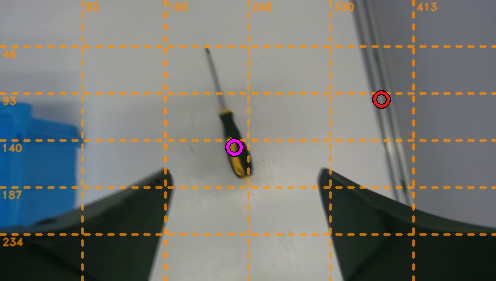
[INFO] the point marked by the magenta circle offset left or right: 18 millimetres to the left
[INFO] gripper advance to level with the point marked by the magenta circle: 137 millimetres
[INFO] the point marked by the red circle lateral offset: 220 millimetres to the right
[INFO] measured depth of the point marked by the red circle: 414 millimetres
